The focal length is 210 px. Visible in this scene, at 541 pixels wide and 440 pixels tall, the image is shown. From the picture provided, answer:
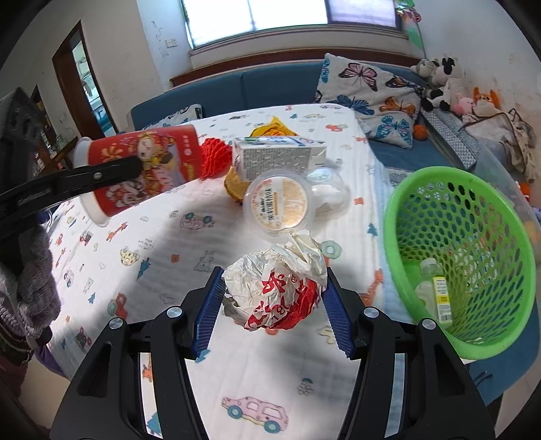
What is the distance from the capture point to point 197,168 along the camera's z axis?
17.8 centimetres

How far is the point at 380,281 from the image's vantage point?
0.537 ft

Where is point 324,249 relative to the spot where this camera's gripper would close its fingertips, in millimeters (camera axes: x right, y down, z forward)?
(50, -6, 70)

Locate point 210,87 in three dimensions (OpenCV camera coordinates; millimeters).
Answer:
(-411, -865, 1146)

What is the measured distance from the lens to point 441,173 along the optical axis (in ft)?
0.764

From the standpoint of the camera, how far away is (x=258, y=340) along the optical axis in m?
0.151

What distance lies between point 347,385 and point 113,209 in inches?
9.06

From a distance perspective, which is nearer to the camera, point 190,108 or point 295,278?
point 295,278

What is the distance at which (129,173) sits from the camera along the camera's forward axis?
0.131 metres

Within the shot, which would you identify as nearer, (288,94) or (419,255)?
(419,255)

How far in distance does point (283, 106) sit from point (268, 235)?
431 millimetres

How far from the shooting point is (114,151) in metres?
0.125

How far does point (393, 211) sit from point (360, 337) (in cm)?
18.3

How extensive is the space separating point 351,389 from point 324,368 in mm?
29

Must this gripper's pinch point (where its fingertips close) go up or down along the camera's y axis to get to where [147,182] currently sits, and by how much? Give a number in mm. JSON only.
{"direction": "up", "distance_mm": 66}

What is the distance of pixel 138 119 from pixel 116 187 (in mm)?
1774

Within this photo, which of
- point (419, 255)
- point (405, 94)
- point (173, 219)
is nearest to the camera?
point (173, 219)

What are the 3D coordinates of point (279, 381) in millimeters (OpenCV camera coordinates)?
(6, 126, 125)

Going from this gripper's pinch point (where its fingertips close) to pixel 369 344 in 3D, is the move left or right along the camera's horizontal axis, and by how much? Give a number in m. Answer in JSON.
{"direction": "right", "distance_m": 0.034}

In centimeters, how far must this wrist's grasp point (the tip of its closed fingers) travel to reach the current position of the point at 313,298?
3.3

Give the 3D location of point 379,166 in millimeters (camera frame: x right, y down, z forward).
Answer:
(162, -79, 281)

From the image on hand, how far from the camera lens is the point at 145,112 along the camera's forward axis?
1.308 meters

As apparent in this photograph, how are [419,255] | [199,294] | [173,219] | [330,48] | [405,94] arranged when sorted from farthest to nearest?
[330,48] > [405,94] > [419,255] > [173,219] > [199,294]

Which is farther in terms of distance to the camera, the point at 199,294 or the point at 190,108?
the point at 190,108

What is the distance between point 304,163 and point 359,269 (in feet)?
0.457

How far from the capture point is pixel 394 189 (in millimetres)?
245

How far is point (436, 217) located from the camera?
28.6 cm
